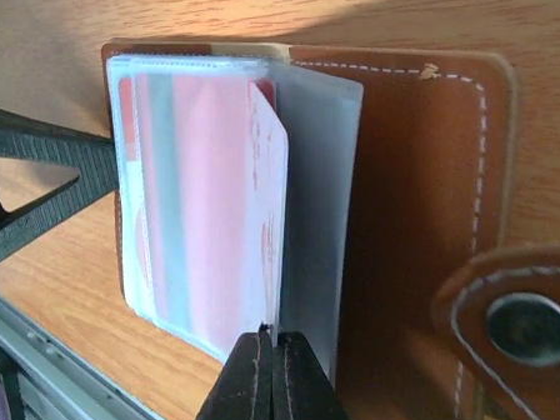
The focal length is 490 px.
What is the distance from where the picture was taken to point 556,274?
0.295ft

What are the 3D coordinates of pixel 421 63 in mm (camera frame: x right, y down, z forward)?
(29, -30, 98)

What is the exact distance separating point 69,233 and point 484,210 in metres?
0.20

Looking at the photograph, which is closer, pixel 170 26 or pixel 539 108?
pixel 539 108

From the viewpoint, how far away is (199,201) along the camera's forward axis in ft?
0.47

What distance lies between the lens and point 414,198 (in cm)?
10.5

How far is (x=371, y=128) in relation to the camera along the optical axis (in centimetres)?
10.7

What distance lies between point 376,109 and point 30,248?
24.0 cm

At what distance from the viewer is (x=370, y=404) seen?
126 mm

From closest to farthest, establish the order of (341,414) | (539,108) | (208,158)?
(341,414) < (539,108) < (208,158)

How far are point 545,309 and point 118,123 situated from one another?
133 mm

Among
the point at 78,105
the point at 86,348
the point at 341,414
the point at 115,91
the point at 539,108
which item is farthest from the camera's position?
the point at 86,348

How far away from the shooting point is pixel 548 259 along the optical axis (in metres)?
0.09

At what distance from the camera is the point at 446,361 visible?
0.11m

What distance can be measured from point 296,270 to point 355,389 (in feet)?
0.12

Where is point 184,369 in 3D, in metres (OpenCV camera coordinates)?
(-0.038, 0.063, 0.196)

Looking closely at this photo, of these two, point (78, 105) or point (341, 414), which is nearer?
point (341, 414)

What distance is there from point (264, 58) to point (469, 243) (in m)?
0.07

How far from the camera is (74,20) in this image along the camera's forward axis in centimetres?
18.8

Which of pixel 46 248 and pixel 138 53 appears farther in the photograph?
pixel 46 248

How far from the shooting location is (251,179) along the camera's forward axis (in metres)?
0.12

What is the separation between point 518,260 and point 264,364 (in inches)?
2.05

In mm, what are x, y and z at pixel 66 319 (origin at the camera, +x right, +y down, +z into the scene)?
(-115, 59, 266)
